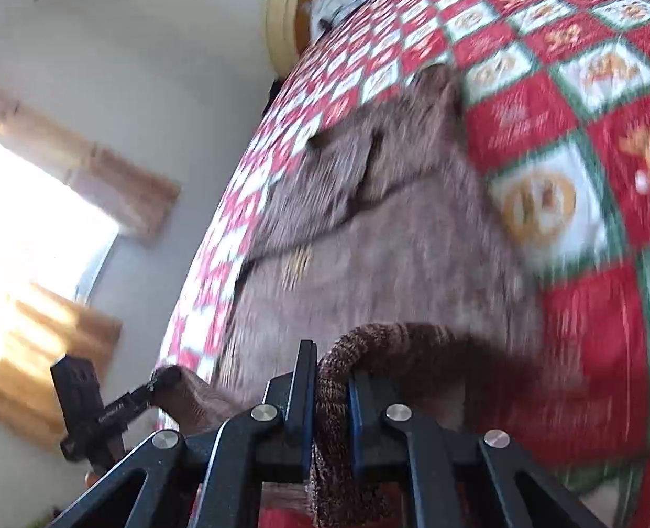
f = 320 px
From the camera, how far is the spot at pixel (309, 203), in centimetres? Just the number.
42.3

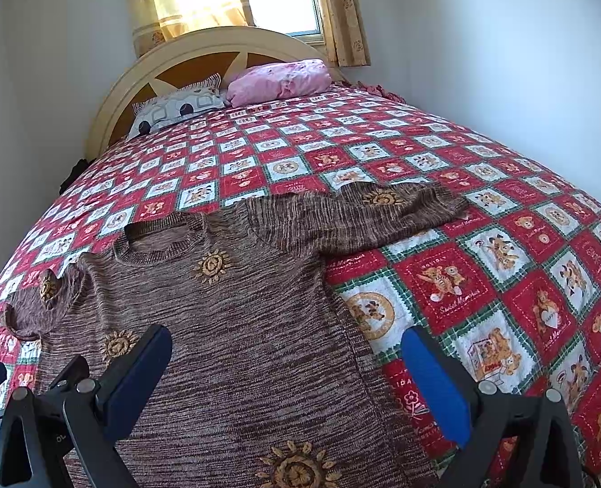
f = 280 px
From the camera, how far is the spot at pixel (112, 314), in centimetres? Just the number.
29.0

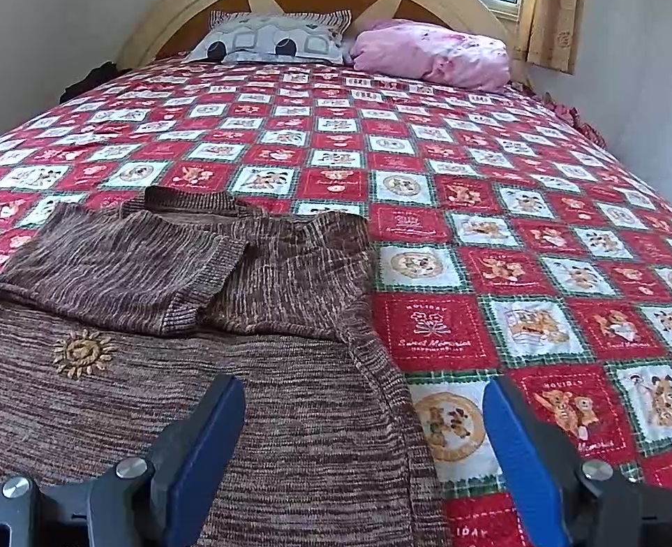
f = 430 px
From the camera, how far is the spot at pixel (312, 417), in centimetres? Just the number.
25.7

